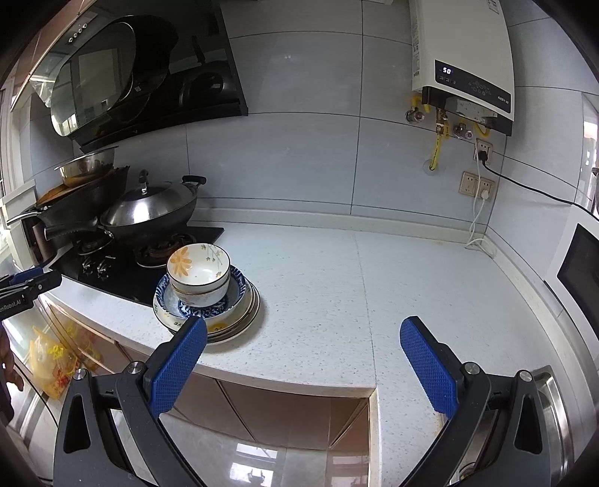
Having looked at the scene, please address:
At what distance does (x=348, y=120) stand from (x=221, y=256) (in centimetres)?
53.7

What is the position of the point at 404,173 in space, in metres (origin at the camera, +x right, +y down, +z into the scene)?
(0.338, -0.257, 0.663)

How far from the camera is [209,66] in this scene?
0.481 metres

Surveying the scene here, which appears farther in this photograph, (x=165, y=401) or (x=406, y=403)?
(x=406, y=403)

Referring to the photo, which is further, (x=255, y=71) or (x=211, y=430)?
(x=211, y=430)

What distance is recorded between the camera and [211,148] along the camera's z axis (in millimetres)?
685

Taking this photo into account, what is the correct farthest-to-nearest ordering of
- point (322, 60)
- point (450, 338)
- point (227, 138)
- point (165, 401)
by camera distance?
point (227, 138) > point (322, 60) > point (450, 338) > point (165, 401)

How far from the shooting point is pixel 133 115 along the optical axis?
56.2cm

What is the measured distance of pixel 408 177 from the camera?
2.192 feet

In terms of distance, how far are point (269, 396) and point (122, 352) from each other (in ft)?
1.246

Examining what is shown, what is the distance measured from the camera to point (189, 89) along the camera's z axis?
20.66 inches

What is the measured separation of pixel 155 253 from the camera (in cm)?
56.5

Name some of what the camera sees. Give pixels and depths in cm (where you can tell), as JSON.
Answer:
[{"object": "blue-patterned deep plate", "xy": [236, 292], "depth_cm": 40.1}, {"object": "wall heater", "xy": [464, 64]}]

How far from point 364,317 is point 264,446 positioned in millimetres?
824

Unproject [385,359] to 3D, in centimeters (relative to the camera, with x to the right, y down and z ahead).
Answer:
(14.5, 18.4, 34.5)

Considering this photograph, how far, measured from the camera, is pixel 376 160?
658 mm

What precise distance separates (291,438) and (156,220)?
0.785 meters

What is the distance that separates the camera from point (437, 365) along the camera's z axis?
66mm
